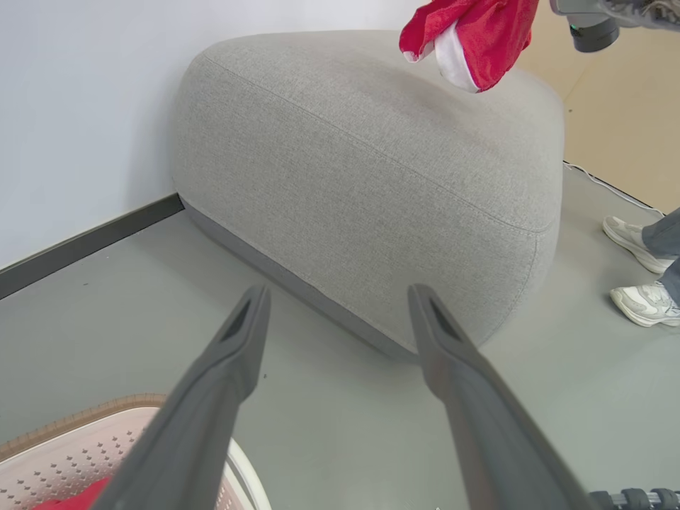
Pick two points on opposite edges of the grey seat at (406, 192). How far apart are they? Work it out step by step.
Real size ≈ 55.4 cm
Edges: (174, 182), (561, 199)
Apparent size = √((561 − 174)² + (199 − 182)²) = 387 px
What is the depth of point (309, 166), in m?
0.411
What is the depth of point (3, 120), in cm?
36.1
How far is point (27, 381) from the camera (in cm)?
40.1
